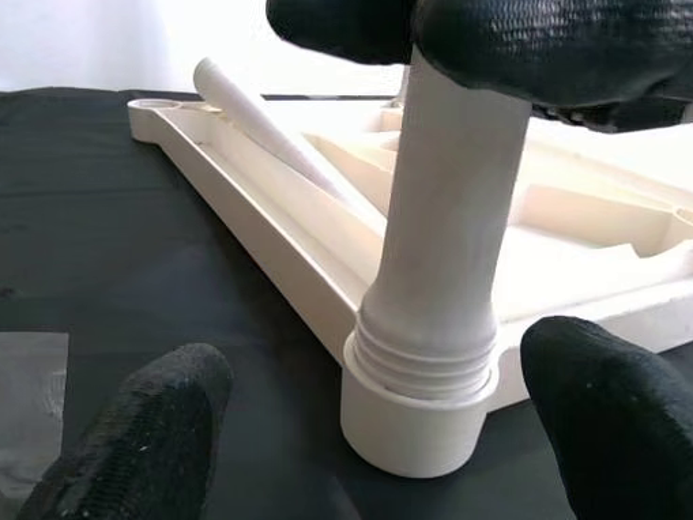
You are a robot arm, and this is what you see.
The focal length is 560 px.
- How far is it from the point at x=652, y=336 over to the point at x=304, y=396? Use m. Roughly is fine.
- 0.15 m
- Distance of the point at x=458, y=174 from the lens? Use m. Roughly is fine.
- 0.13 m
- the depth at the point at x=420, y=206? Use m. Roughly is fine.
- 0.14 m
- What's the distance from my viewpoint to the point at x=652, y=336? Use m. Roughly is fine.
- 0.24 m
